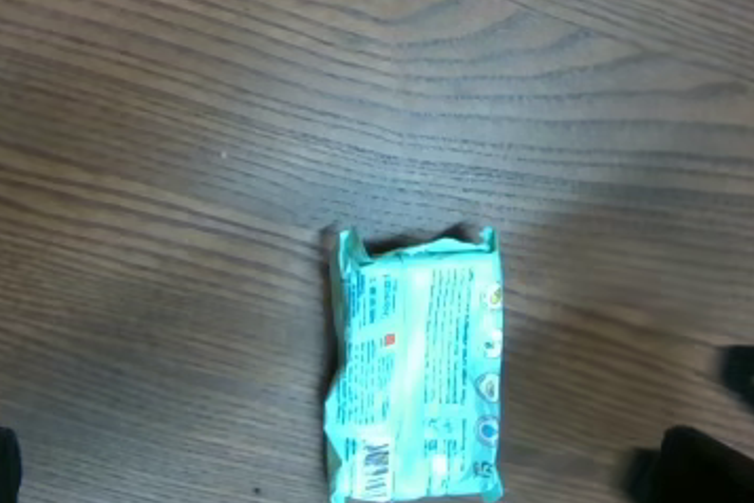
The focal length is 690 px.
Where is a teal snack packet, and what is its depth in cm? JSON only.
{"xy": [415, 396], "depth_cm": 28.5}
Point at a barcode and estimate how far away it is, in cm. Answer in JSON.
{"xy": [377, 476], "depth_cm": 29.1}
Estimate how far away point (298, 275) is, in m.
0.301
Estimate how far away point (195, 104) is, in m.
0.293
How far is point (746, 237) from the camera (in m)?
0.330
